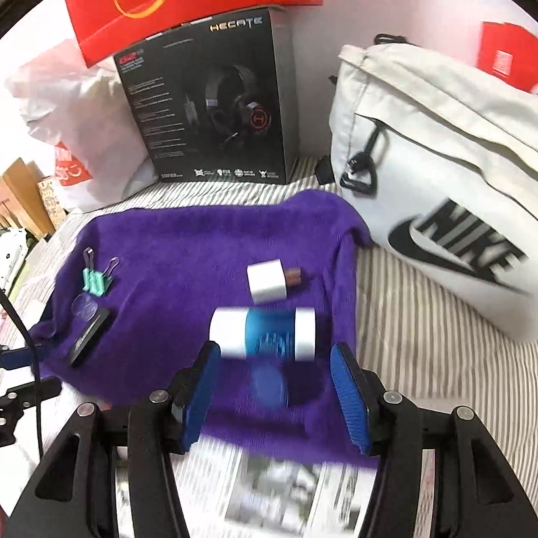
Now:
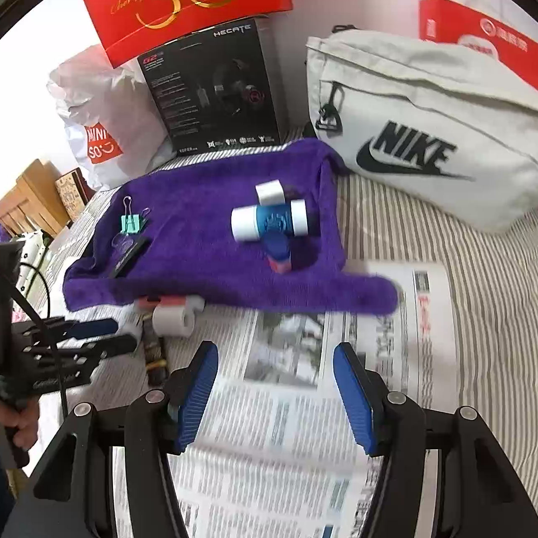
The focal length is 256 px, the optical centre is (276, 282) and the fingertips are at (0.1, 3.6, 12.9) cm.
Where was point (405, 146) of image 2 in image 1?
[460, 238]
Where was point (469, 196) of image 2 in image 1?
[517, 310]
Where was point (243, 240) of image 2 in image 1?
[227, 357]
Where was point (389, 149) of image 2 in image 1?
[437, 236]
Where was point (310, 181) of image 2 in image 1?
[322, 259]
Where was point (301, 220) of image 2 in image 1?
[307, 342]
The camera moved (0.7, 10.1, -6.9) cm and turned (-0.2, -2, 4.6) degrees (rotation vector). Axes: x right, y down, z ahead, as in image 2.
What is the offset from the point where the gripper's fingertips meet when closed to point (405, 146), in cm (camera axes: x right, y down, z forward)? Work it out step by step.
In image 1: (460, 238)
Lens distortion: too large to triangulate
Depth ~ 22.6 cm
Right of the camera ~ 14.1 cm
Down from the camera ~ -14.8 cm
From the fingertips = (right, down, depth) - fingertips = (14.1, -14.8, 22.6) - (0.1, 3.6, 12.9) = (14.0, -18.4, 9.7) cm
Between the fingers? no
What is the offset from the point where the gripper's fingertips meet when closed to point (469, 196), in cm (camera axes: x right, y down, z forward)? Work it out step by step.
In image 1: (517, 310)
Lens distortion: too large to triangulate
Depth ~ 21.1 cm
Right of the camera ~ 21.2 cm
Down from the camera ~ -9.4 cm
From the fingertips = (right, down, depth) - fingertips = (21.2, -9.4, 21.1) - (0.1, 3.6, 12.9) = (21.1, -13.0, 8.2) cm
Between the fingers? no
